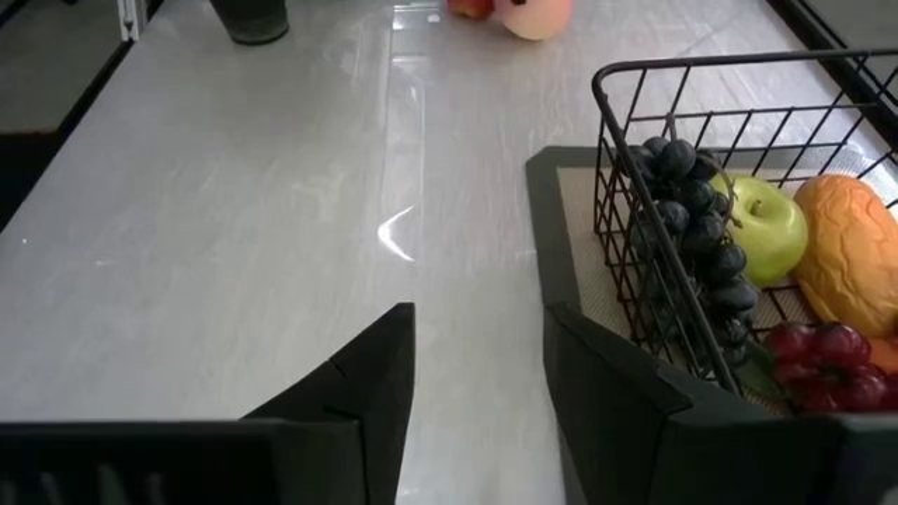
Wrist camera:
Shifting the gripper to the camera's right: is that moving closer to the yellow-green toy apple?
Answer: Yes
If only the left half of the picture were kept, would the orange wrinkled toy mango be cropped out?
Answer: Yes
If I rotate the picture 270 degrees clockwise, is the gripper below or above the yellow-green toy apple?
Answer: Below
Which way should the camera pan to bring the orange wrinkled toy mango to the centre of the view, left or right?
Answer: Right
